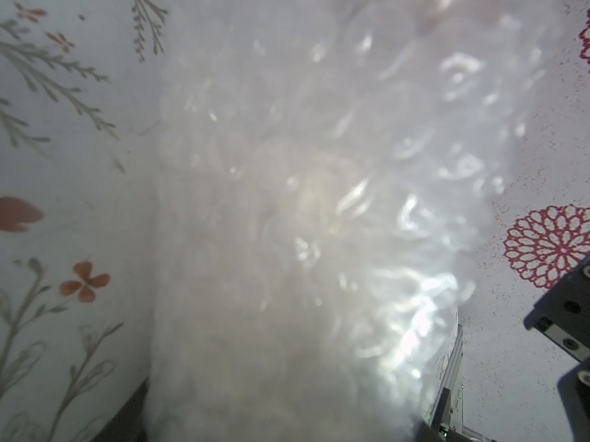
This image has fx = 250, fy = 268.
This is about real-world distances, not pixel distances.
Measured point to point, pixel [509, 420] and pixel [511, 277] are 29.5 cm apart.
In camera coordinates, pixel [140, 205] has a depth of 8.3 cm.
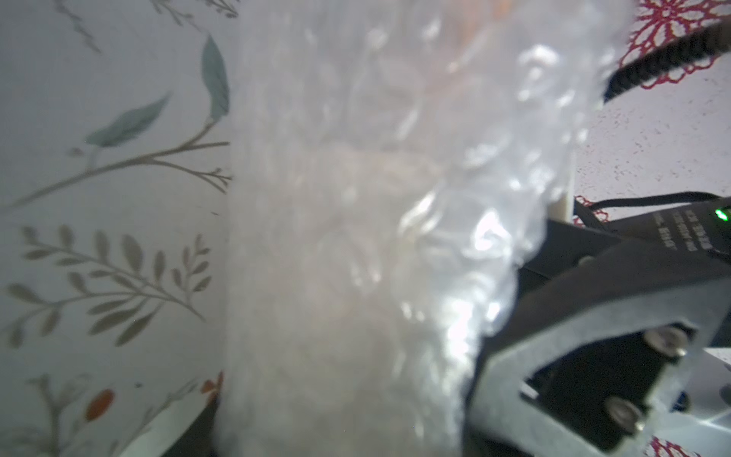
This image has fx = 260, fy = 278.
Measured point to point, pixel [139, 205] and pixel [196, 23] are 6.1 cm apart.
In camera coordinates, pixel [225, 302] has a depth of 9.9 cm.
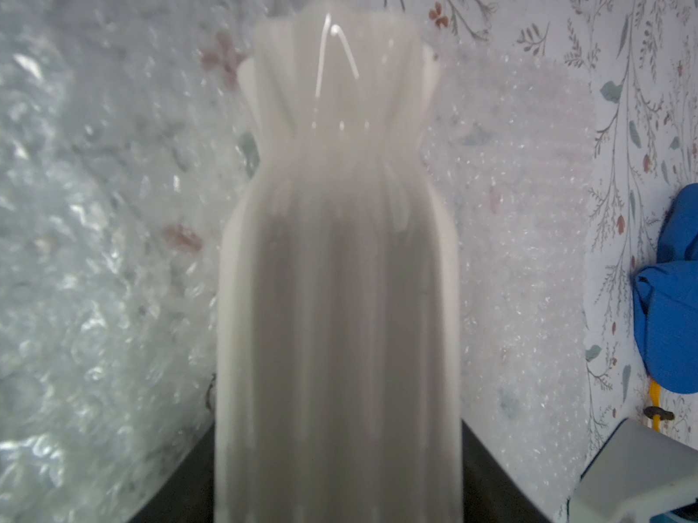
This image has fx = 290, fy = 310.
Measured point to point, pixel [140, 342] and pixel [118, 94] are 6.5 cm apart.
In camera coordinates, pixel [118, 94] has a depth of 7.8 cm.
